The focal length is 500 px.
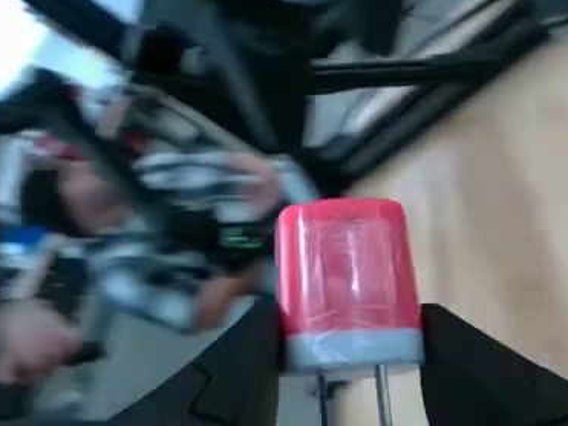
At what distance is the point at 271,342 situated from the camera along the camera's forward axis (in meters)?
0.085

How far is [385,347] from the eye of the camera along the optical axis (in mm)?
91

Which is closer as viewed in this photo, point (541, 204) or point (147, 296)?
point (541, 204)

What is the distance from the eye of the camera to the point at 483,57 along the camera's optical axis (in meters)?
0.504

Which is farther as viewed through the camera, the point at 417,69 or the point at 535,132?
the point at 417,69

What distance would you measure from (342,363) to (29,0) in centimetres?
54.5

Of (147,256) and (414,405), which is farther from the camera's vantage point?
(147,256)

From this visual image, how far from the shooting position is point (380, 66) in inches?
20.79

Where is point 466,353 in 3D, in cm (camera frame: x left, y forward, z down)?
(-3.0, 7.9, 2.3)

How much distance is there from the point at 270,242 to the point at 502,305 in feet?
1.485

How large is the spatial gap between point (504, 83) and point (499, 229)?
0.564 feet

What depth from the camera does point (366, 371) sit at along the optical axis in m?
0.097

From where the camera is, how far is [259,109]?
151mm

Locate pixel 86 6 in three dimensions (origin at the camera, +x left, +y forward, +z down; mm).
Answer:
(198, 516, -207)

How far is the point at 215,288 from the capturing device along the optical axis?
3.718 ft

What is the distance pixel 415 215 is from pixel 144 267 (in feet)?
2.666

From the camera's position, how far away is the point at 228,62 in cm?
16.0
